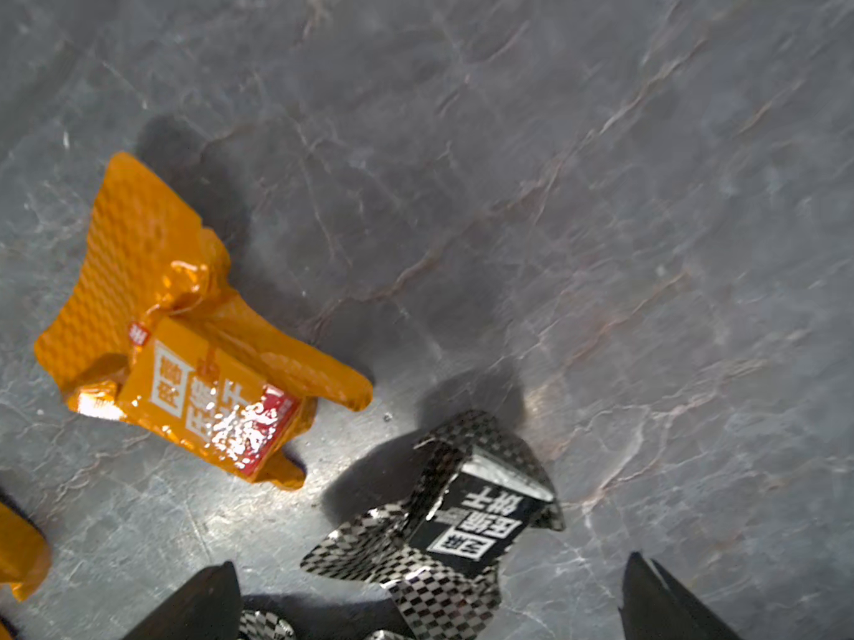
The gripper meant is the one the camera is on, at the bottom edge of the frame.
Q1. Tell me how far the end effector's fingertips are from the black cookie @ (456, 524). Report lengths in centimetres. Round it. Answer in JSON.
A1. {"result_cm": 3}

